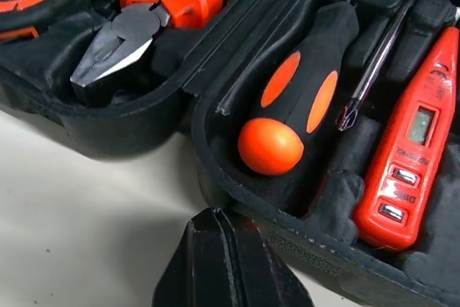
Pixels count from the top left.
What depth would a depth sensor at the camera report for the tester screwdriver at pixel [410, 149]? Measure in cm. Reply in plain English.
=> The tester screwdriver at pixel [410, 149] has a depth from the camera of 10.5 cm.
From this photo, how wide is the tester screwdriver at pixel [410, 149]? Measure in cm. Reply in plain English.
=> The span of the tester screwdriver at pixel [410, 149] from edge to edge is 1.8 cm.
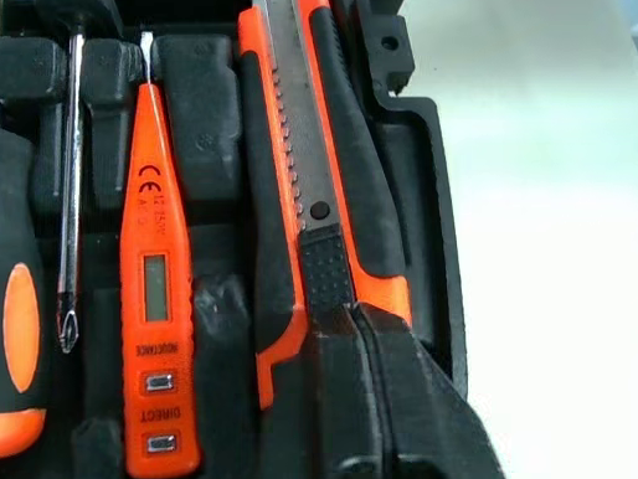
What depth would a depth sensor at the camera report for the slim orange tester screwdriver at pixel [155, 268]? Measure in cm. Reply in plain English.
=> The slim orange tester screwdriver at pixel [155, 268] has a depth from the camera of 11.7 cm.
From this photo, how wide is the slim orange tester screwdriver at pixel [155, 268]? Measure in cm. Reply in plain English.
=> The span of the slim orange tester screwdriver at pixel [155, 268] from edge to edge is 1.6 cm.
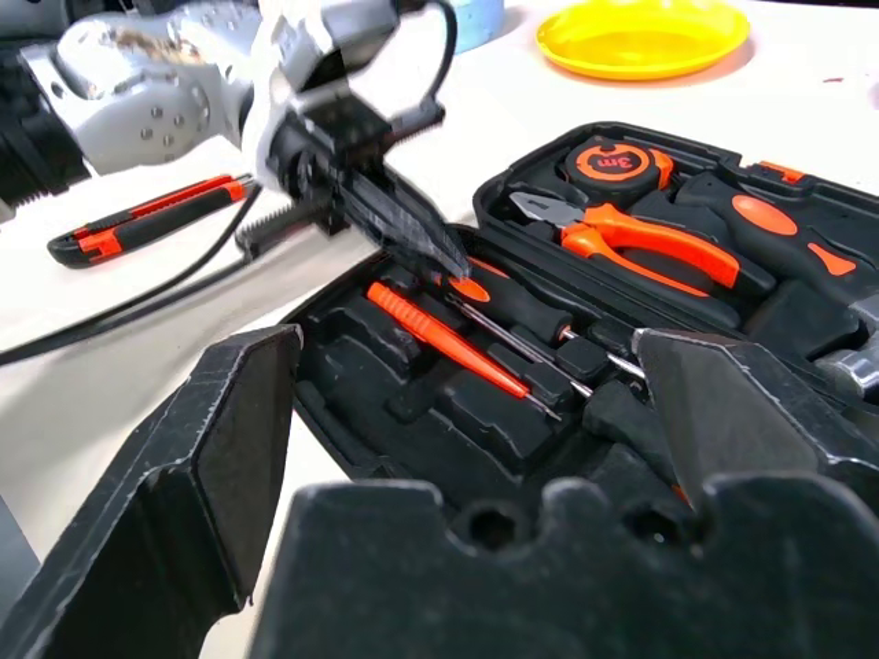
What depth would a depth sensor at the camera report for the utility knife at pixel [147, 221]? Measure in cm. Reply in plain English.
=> The utility knife at pixel [147, 221] has a depth from the camera of 37.4 cm.
